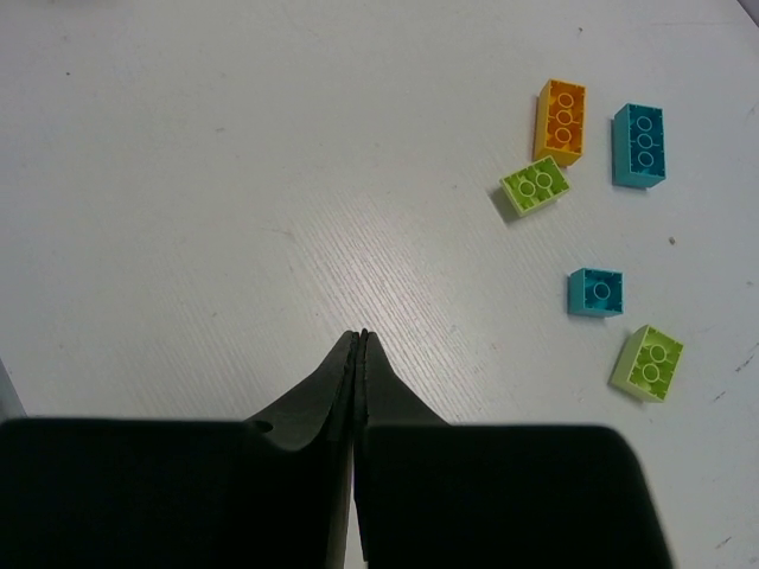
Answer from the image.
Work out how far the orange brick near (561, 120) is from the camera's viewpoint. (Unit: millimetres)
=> 378mm, roughly.
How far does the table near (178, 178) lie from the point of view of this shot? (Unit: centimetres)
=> About 34.6cm.
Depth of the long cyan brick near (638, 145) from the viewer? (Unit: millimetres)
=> Approximately 371mm.
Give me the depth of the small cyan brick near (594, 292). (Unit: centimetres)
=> Close to 34.0cm.
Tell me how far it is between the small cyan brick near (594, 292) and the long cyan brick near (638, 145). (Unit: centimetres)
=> Just about 13.3cm.
